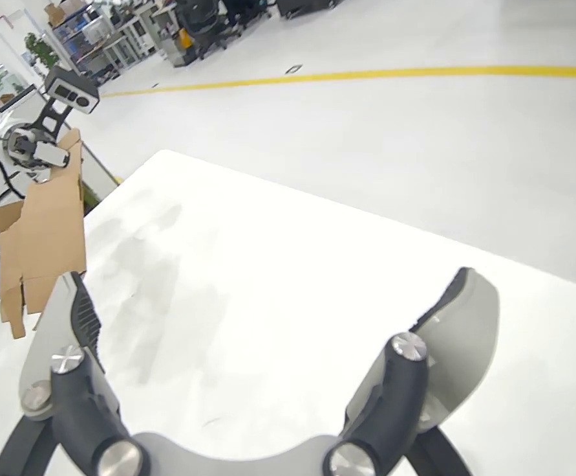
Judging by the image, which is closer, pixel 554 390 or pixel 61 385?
pixel 61 385

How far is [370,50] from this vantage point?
2250 mm

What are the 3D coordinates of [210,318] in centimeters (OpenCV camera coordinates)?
(-9.8, 9.9, 37.6)

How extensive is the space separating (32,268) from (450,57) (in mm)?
2197

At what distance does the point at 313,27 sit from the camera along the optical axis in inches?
120.11

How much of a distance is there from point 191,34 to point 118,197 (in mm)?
3381

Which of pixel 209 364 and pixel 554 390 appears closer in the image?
pixel 554 390

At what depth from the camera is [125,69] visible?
420.1cm

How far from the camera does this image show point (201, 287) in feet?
1.361

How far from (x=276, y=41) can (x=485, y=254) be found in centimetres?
350.9

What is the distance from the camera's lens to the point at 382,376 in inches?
2.80

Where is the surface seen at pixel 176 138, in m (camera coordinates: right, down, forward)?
(-0.893, -0.812, 2.396)

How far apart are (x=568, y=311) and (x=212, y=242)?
1.342ft

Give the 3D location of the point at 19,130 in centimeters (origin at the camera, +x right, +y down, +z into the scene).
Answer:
(-35.5, -14.5, 36.0)

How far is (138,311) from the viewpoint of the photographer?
0.430 meters

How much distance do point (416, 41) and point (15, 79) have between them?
17.302 feet

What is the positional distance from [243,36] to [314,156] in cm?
305.4

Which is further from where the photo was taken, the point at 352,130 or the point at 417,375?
the point at 352,130

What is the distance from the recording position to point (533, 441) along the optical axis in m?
0.204

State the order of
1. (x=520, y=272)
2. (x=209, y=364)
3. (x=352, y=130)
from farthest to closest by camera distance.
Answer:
(x=352, y=130) → (x=209, y=364) → (x=520, y=272)

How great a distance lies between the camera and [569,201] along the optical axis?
980 millimetres

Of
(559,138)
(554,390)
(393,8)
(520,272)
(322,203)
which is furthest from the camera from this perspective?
(393,8)

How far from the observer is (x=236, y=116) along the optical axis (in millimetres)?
2321
